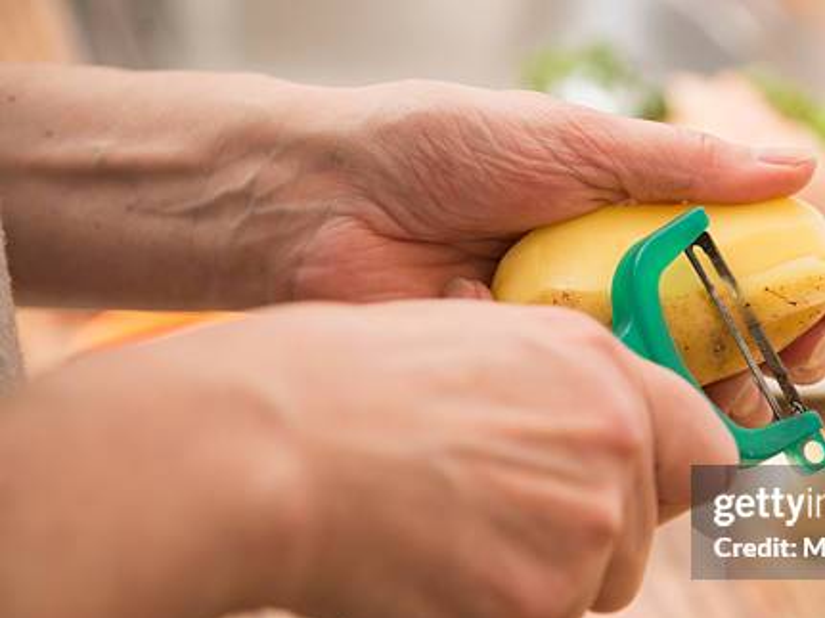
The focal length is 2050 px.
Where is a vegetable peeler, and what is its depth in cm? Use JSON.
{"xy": [665, 353], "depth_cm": 51.8}
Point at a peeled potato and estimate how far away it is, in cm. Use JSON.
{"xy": [749, 245], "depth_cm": 54.2}
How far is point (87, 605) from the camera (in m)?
0.41
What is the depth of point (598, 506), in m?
0.47
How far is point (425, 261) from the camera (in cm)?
61.7
